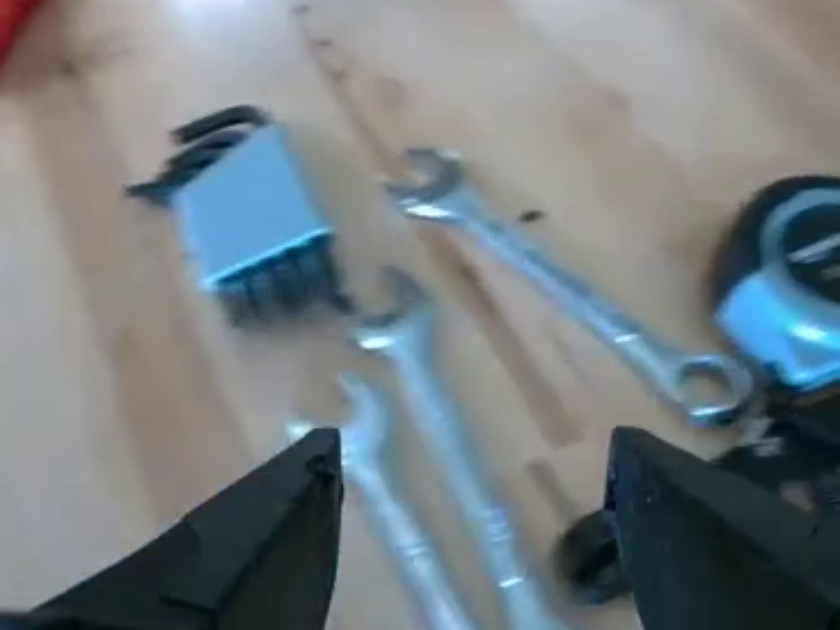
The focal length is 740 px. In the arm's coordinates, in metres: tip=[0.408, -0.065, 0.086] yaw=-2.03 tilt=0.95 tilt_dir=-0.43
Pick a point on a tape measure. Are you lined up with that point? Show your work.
Tape measure: at (838, 260)
Spot straight below the gripper: (477, 618)
Offset right in the picture ≈ 0.105 m
Offset up in the picture ≈ 0.089 m
Picture right, in the arm's axes = (cos(yaw), sin(yaw)) = (cos(-2.03), sin(-2.03)) = (-0.443, -0.896)
Picture up, in the arm's axes = (-sin(yaw), cos(yaw)) = (0.896, -0.443)
Move = offset right * picture right + offset up * picture up = 0.105 * (-0.443, -0.896) + 0.089 * (0.896, -0.443) = (0.033, -0.134) m
New position = tip + move = (0.408, -0.065) + (0.033, -0.134) = (0.441, -0.199) m
Length of the move = sqrt(0.033^2 + (-0.134)^2) = 0.138 m
Lined up (within 0.02 m)? 0.138 >= 0.02, so no
